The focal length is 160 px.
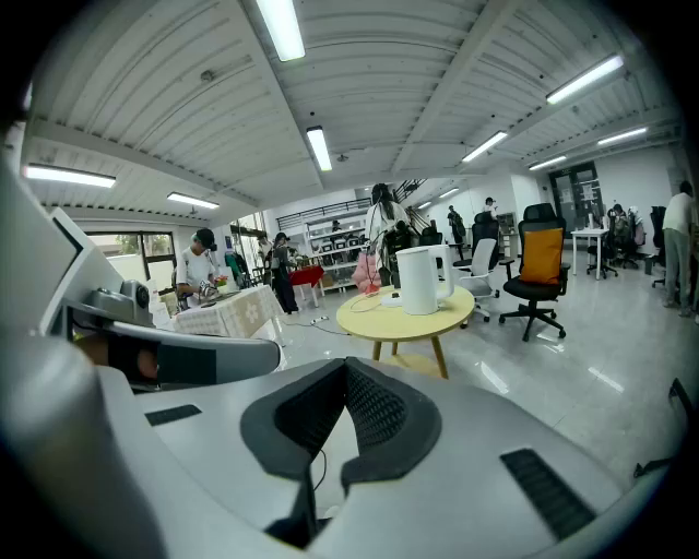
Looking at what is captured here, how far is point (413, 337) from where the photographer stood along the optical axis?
429 millimetres

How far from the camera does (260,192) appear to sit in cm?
354.4

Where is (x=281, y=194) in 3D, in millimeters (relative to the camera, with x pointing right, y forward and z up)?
(-1761, 4005, 2220)

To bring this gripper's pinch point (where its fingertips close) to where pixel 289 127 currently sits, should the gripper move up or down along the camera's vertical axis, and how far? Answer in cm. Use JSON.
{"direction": "up", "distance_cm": 199.9}

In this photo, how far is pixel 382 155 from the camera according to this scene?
120.32 inches

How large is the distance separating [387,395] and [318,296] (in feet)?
12.50

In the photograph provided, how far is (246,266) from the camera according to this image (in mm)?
5241

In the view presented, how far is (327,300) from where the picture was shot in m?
3.49

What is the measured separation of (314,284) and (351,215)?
80.06 inches

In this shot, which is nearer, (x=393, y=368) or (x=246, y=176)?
(x=393, y=368)

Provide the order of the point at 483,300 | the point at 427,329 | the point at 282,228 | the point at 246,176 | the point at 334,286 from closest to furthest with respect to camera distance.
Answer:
the point at 427,329
the point at 483,300
the point at 246,176
the point at 334,286
the point at 282,228

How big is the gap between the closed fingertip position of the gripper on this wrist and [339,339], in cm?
187.7

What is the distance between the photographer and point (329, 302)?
3324mm

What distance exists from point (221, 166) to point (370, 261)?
10.027 feet

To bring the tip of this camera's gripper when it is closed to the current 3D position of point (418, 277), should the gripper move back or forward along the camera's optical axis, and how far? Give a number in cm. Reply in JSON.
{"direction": "forward", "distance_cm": 41.2}

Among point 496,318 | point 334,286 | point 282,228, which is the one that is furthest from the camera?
point 282,228

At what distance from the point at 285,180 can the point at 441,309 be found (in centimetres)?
397.9

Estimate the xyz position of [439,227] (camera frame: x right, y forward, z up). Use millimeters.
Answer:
(3011, 4834, 1615)

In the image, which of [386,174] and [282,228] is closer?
[386,174]

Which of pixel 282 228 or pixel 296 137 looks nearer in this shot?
pixel 296 137

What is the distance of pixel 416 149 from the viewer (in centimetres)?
278.9

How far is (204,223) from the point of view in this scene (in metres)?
3.95

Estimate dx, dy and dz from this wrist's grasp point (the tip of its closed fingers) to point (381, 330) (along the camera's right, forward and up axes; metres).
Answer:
(0.118, 0.399, -0.116)

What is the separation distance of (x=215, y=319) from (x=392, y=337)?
1237 millimetres

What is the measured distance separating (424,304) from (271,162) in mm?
3325

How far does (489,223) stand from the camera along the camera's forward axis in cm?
186.4

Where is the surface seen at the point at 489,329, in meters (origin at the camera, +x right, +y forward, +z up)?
(1.415, 1.294, -0.514)
